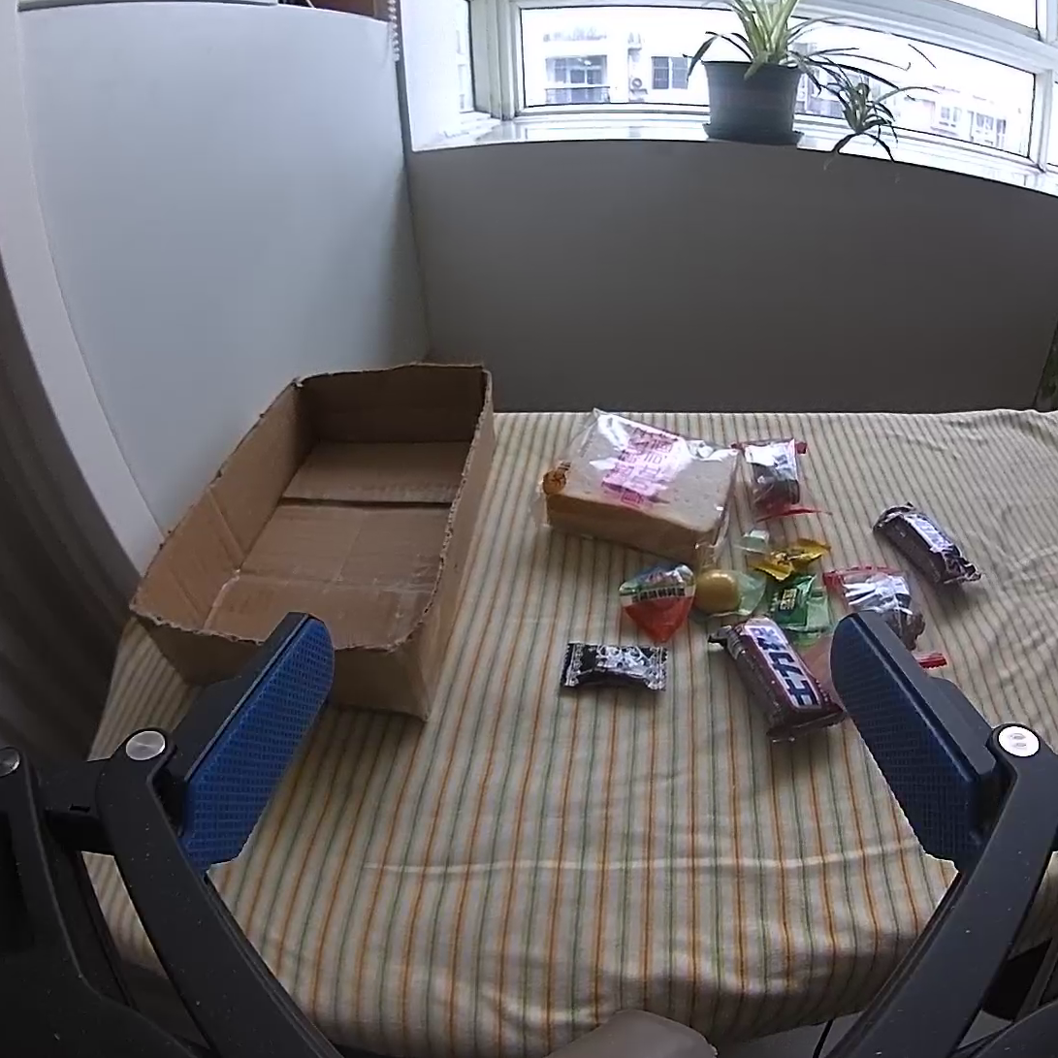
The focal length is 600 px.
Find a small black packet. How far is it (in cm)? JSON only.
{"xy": [613, 664], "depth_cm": 27.7}
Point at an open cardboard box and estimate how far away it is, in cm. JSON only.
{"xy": [325, 536], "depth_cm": 36.8}
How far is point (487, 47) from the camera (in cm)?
123.3
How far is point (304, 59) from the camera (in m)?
0.453
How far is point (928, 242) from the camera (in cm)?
77.4
